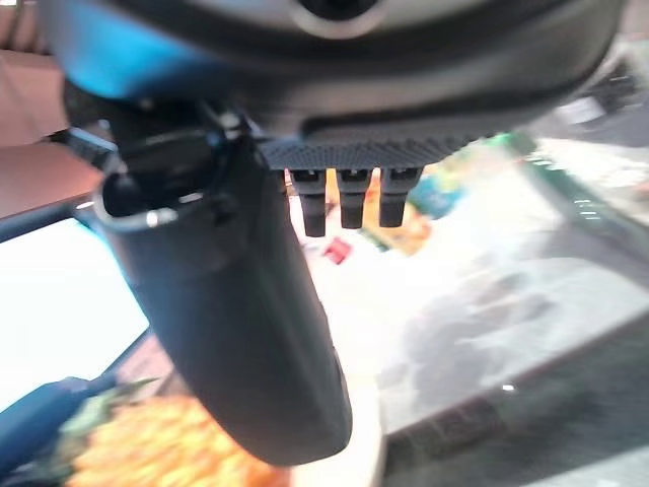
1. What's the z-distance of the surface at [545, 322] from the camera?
9.6 in.
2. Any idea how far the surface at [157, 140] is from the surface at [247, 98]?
0.7 in.
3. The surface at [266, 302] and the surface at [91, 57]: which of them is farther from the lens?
The surface at [266, 302].
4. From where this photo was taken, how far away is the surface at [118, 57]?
1.7 in.
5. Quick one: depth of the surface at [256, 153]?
2.4 in.
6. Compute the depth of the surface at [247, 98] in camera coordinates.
1.9 in.
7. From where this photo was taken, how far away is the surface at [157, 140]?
2.1 in.
